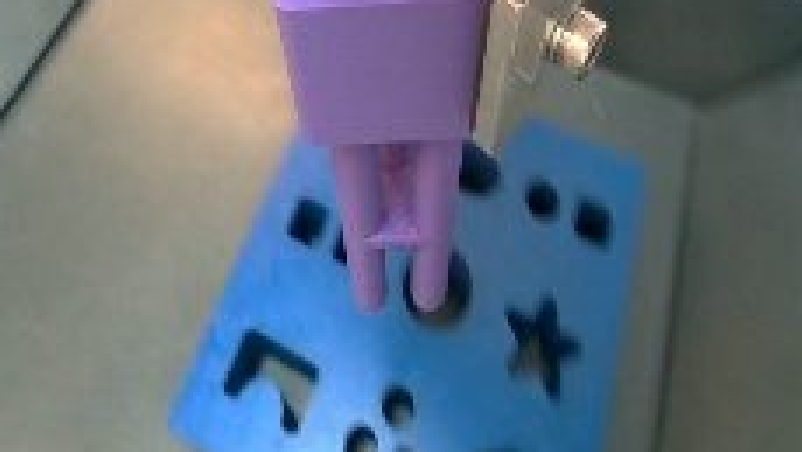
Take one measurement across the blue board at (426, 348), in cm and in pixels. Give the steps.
Real size ≈ 23.5 cm
Opposite edges: (215, 313), (612, 380)
Size in pixels = √((612 − 215)² + (380 − 313)²) = 403 px
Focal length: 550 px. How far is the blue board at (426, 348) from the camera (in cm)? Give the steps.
Depth = focal length × real size / size in pixels = 550 × 23.5 / 403 = 32.1 cm
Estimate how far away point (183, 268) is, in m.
0.398
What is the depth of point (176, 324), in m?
0.382
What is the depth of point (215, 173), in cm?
42.8
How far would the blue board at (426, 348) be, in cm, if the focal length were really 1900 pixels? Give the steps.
Depth = focal length × real size / size in pixels = 1900 × 23.5 / 403 = 110.8 cm
